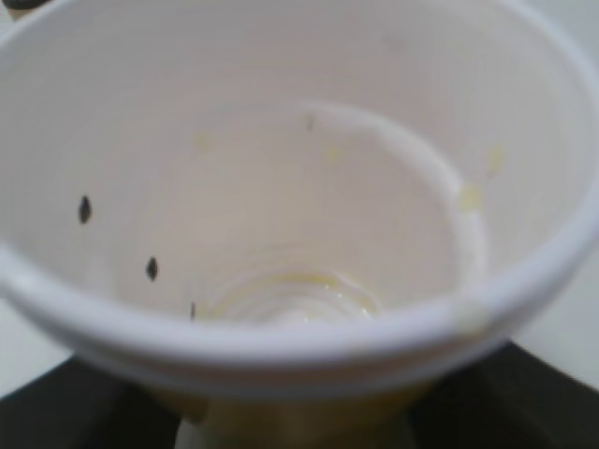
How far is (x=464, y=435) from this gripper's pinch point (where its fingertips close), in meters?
0.050

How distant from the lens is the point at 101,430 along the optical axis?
0.223ft

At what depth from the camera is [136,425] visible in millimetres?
85

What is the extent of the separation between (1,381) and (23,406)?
0.065 metres

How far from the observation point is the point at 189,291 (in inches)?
4.43

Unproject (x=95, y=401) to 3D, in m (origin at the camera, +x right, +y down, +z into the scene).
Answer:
(-0.030, 0.028, 0.067)

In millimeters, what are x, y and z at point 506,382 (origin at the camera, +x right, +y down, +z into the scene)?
(32, 27, 72)

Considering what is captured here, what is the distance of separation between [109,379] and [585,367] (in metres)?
0.095

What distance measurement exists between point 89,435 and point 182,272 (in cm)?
4.9

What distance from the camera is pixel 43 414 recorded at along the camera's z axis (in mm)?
60

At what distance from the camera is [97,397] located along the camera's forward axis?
6.8cm

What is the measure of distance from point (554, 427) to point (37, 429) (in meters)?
0.065

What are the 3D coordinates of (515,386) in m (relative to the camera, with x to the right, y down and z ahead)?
(0.032, 0.027, 0.070)

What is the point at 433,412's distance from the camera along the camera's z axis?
3.89 inches

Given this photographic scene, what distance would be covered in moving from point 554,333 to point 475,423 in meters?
0.035

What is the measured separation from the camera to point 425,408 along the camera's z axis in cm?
10.1

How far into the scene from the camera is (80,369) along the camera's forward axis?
74 millimetres

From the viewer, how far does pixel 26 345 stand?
11.8cm

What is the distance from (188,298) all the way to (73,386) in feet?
0.146

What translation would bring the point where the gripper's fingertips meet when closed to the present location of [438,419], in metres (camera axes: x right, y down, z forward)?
(0.030, 0.019, -0.024)
